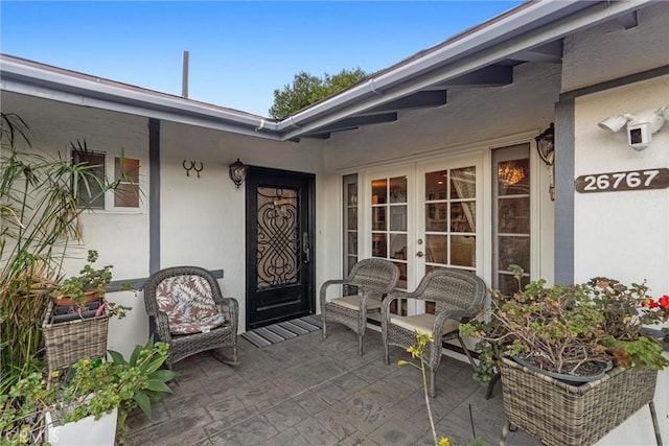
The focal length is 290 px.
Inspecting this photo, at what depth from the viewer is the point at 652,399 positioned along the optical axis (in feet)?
4.90

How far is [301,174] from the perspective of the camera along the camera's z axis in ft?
14.5

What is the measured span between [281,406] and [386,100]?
248 cm

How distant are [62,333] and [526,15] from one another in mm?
3224

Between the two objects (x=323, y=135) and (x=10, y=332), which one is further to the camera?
(x=323, y=135)

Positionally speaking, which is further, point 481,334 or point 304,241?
point 304,241

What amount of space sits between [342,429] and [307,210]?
3060 millimetres

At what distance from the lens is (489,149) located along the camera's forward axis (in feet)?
9.50

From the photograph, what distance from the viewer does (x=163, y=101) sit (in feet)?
7.41

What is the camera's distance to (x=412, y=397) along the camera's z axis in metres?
2.37

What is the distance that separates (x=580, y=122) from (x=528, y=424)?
169 centimetres

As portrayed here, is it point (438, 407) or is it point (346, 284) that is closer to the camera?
point (438, 407)

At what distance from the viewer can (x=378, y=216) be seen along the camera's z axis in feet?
13.3

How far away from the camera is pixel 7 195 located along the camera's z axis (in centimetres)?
197

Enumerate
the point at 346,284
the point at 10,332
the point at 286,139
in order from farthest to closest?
1. the point at 346,284
2. the point at 286,139
3. the point at 10,332

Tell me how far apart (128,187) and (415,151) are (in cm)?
320

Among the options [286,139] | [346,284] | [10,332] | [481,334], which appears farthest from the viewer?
[346,284]

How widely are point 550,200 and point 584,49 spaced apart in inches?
47.3

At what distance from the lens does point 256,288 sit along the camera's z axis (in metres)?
3.99

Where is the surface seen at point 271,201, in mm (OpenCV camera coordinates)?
(-911, -316, 4184)

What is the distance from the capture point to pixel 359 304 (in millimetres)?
3385

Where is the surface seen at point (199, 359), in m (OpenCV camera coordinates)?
(-1.43, 1.44, 3.06)

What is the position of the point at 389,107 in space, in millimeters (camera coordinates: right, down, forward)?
(492, -1040, 2604)
